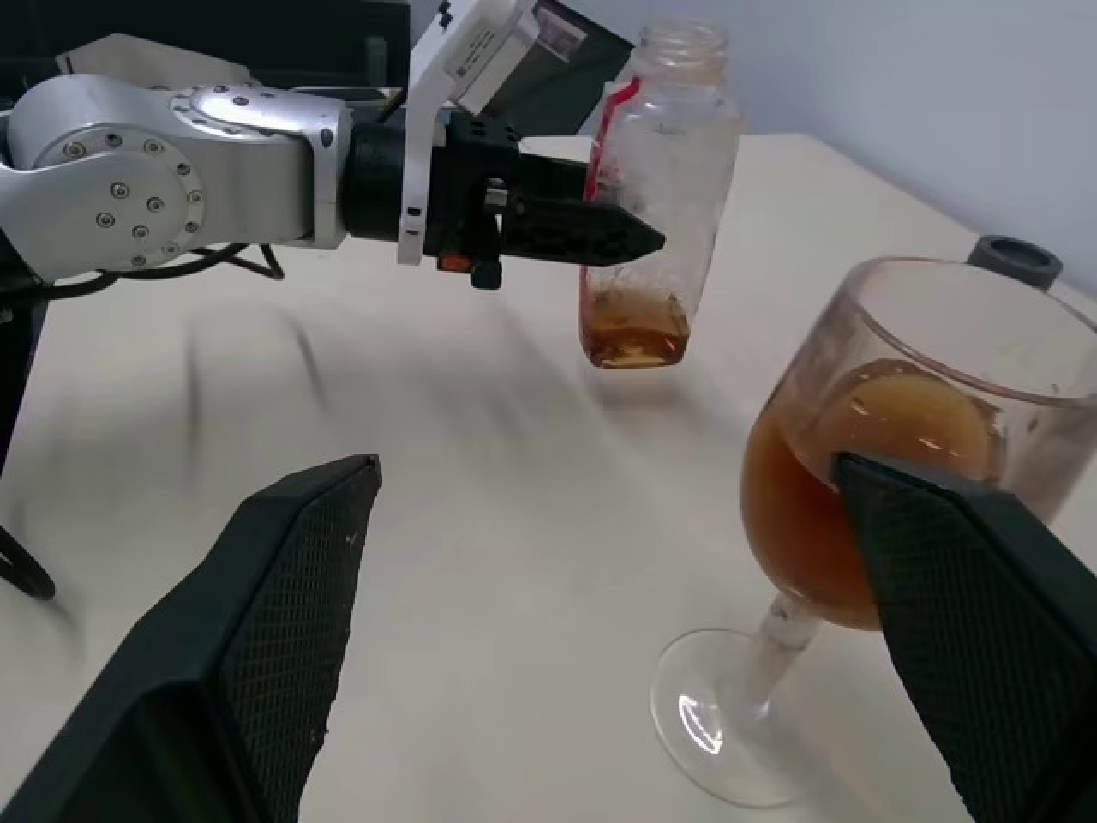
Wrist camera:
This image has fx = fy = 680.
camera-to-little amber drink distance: 15 inches
